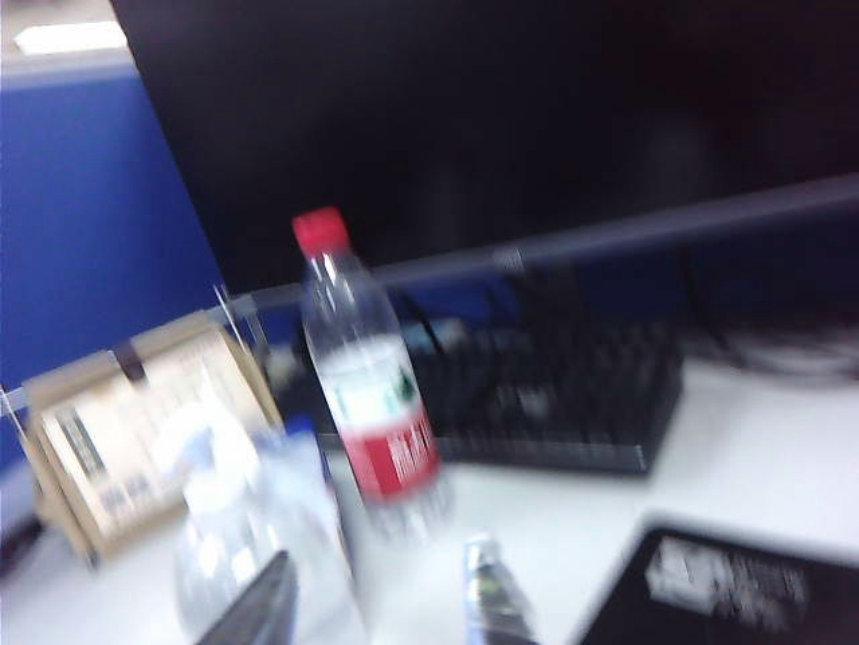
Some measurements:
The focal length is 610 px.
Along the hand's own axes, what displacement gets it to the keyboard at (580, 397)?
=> Right by 111 mm, down by 208 mm and forward by 303 mm.
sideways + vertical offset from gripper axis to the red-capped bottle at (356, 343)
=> Left by 49 mm and down by 136 mm.
